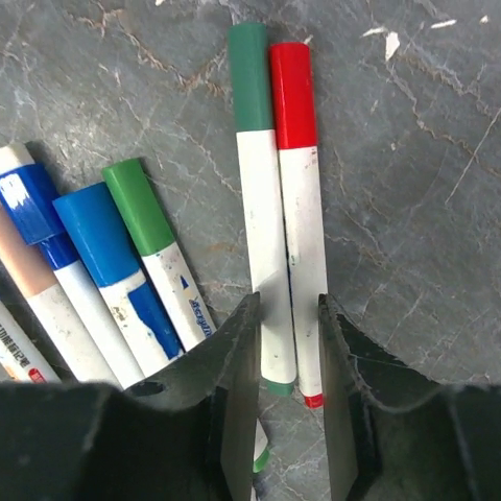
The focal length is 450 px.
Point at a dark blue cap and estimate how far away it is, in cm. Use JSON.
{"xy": [87, 208], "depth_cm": 13.8}
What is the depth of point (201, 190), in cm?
15.0
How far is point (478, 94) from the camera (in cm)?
14.7
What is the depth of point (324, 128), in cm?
14.7
